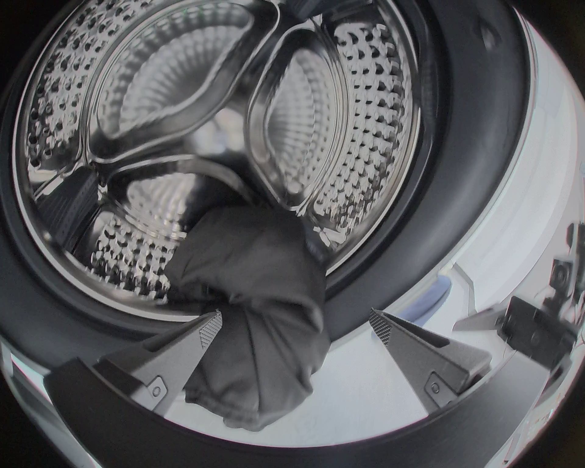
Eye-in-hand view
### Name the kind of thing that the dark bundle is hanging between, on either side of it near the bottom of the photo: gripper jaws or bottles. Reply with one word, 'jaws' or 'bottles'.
jaws

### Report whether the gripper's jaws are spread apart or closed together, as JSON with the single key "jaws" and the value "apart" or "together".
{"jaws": "apart"}

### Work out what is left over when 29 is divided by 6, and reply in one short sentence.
The remainder is 5.

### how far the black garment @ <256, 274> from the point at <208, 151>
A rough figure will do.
Around 21 centimeters.

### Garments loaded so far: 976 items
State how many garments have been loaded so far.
976 items

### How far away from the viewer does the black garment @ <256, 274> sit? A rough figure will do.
About 15 centimeters.

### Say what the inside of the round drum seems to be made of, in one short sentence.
It seems to be made of shiny metal.

